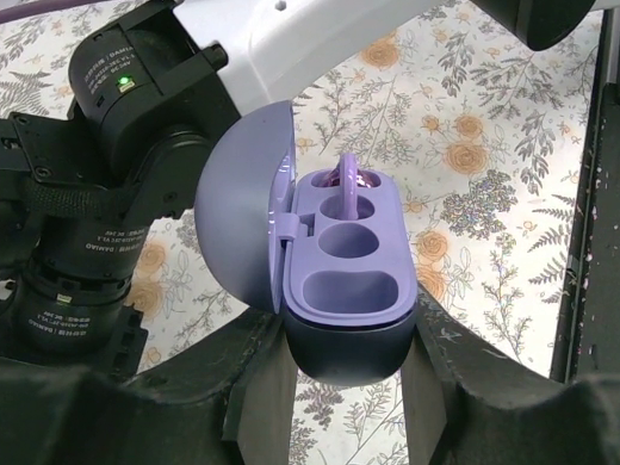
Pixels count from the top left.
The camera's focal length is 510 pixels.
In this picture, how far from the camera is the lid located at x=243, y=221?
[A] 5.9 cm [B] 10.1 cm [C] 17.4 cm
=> B
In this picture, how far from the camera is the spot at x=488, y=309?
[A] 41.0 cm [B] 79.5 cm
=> A
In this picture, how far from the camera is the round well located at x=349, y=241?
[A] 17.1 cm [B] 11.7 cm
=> B
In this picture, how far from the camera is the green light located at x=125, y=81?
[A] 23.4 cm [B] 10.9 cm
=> A
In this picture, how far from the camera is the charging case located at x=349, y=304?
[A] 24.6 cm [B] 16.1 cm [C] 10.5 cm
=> C
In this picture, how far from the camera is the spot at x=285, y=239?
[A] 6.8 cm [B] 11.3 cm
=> B
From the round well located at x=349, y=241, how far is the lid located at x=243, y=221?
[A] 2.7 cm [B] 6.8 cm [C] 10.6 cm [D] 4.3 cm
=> A
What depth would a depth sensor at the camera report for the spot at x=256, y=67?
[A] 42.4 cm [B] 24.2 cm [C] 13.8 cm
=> B
